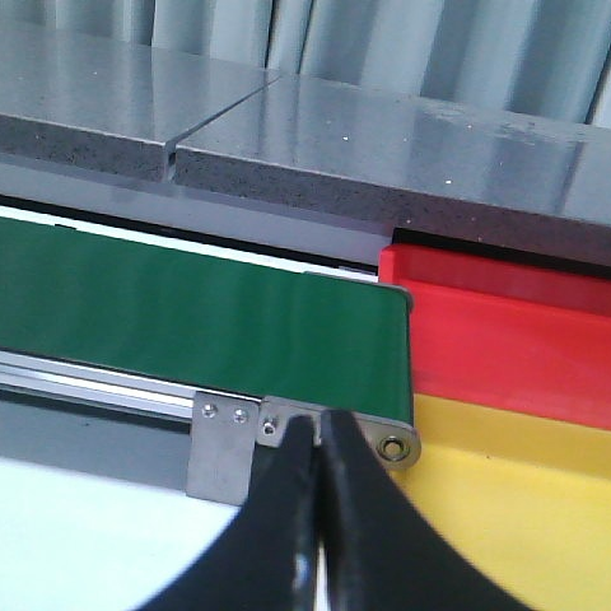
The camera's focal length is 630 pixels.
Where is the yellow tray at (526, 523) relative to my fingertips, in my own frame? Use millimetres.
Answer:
right: 112 mm, down: 174 mm and forward: 187 mm
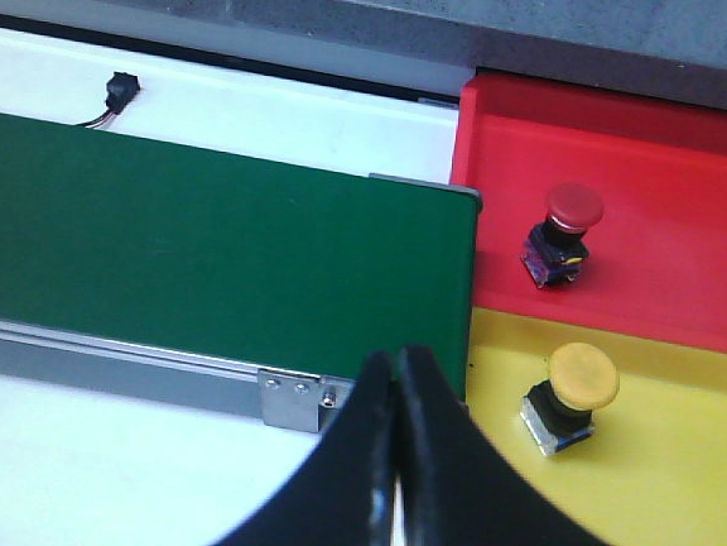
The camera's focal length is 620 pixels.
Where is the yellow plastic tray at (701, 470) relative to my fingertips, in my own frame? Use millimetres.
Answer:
right: 184 mm, down: 204 mm and forward: 212 mm
